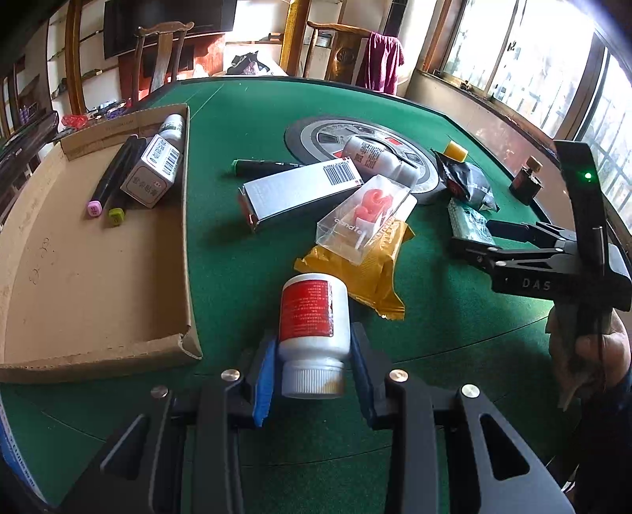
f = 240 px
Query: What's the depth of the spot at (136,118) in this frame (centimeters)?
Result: Roughly 20.3 centimeters
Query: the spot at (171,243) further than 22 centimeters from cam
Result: No
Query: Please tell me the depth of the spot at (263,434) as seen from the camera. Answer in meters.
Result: Roughly 0.096 meters
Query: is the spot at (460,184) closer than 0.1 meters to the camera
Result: No
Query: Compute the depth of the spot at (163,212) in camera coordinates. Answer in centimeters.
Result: Roughly 15.9 centimeters
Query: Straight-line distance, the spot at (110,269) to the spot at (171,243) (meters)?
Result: Roughly 0.050 meters
